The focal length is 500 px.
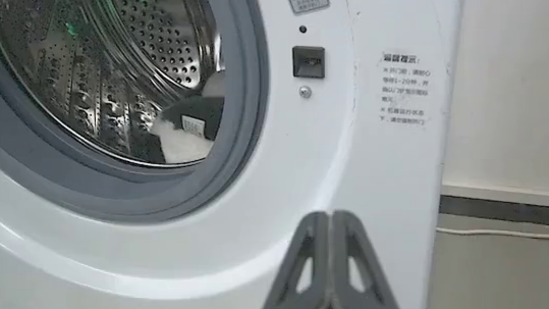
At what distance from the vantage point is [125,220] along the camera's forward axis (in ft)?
1.659

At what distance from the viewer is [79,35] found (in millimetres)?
669

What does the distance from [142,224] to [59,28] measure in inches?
11.07

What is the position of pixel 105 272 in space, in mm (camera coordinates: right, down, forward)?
(-180, 125, 538)

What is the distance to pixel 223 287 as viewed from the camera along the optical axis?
475 millimetres

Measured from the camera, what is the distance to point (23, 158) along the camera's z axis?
53.5 centimetres

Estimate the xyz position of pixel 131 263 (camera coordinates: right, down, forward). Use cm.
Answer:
(-14.7, 11.2, 52.1)

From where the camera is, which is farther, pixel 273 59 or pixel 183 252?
pixel 183 252

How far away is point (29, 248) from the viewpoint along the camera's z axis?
55.9 cm

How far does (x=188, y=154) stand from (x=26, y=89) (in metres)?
0.188

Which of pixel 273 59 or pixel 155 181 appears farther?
pixel 155 181

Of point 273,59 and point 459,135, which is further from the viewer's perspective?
point 459,135

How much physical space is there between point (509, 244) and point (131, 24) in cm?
71.0

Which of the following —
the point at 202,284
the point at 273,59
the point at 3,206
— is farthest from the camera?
the point at 3,206

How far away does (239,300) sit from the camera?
0.474 meters

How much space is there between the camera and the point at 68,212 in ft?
1.730

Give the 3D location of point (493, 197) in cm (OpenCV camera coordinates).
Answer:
(40.0, 7.4, 88.6)

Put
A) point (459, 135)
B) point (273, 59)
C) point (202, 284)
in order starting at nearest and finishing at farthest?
point (273, 59), point (202, 284), point (459, 135)

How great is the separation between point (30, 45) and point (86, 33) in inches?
3.48

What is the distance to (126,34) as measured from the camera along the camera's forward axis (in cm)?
73.4

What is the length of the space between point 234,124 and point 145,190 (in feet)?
0.493

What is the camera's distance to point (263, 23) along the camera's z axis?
37.9cm

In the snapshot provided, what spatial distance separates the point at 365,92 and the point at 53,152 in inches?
14.57
